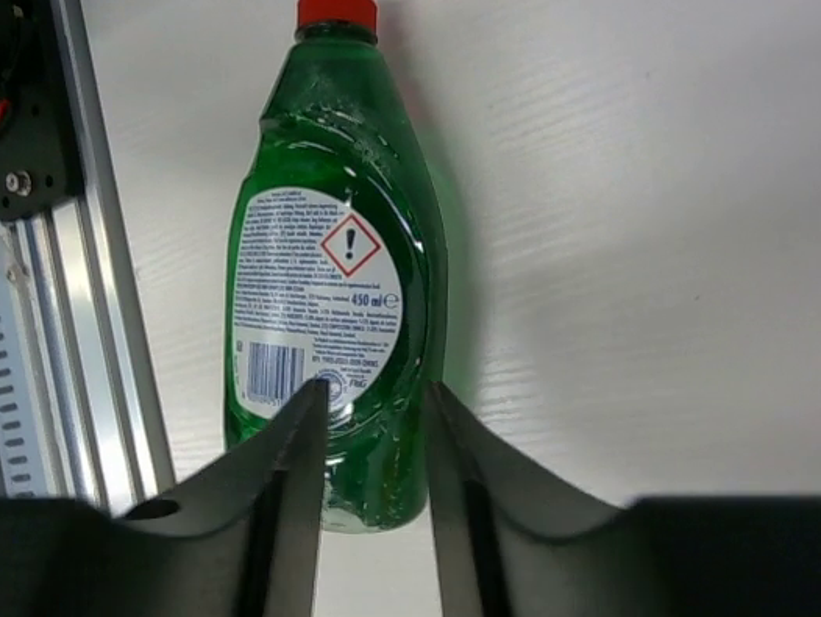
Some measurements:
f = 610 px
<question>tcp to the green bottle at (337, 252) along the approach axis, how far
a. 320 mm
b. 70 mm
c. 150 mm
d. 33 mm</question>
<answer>b</answer>
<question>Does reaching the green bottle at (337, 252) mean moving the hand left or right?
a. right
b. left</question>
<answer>b</answer>
